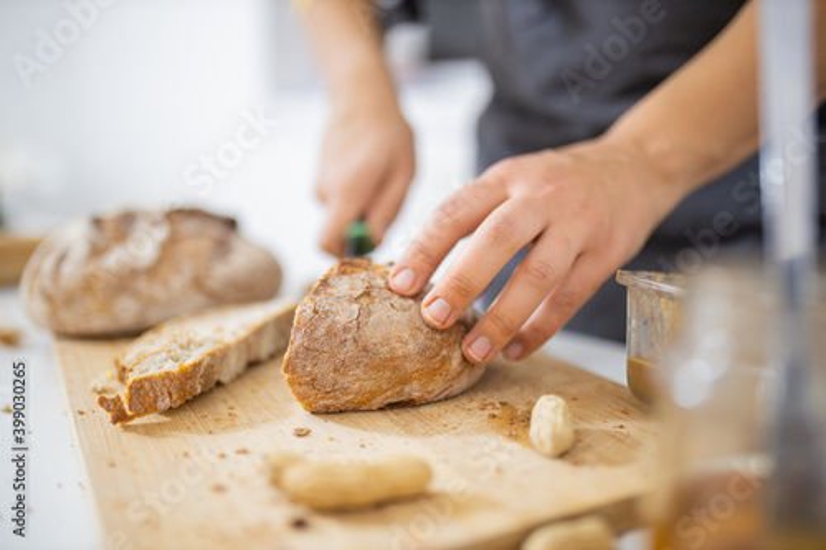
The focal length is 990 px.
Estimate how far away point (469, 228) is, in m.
0.512
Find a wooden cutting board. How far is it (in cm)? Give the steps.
Position in the image: (453, 438)
Endpoints: (86, 468), (651, 458)
Size in pixels = √((651 − 86)² + (468 − 458)²) = 565 px
True size ≈ 24.8 cm
Distance from the camera = focal length × true size / size in pixels = 990 × 24.8 / 565 = 43.5 cm
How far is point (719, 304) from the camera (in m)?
0.330
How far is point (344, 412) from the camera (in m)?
0.499
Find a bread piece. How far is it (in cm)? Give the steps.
Position in the image: (144, 270)
Endpoints: (22, 286), (270, 256)
Size in pixels = √((270 − 22)² + (286 − 256)²) = 250 px
True size ≈ 16.9 cm
Distance from the camera = focal length × true size / size in pixels = 990 × 16.9 / 250 = 66.9 cm
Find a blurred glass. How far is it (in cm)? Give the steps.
Position in the image: (650, 326)
Endpoints: (641, 400), (655, 273)
Size in pixels = √((655 − 641)² + (400 − 273)²) = 128 px
True size ≈ 6.2 cm
Distance from the camera = focal length × true size / size in pixels = 990 × 6.2 / 128 = 48.0 cm
